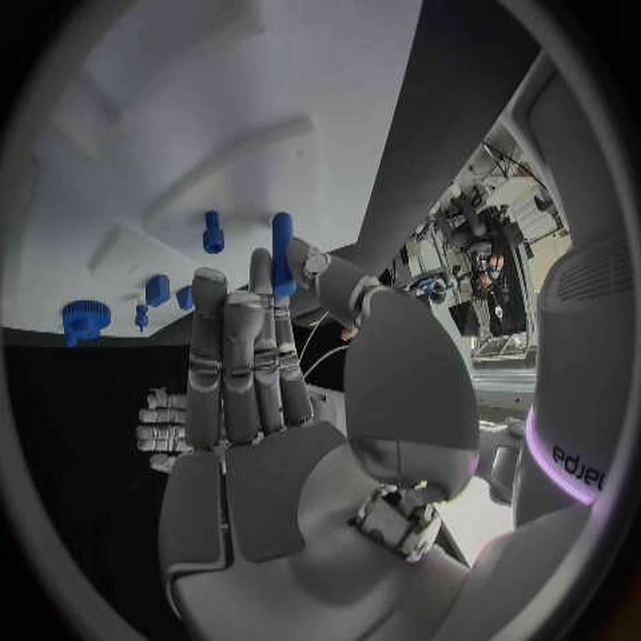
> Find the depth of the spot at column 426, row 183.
About 5.8 in
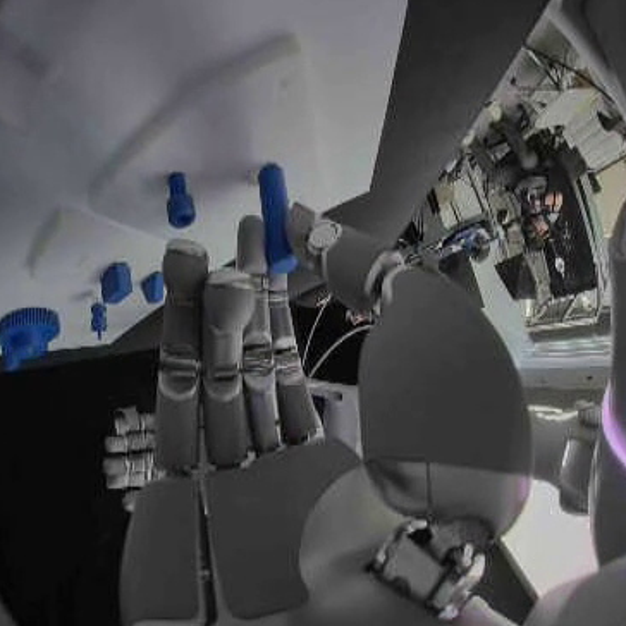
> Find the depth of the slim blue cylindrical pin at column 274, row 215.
About 4.6 in
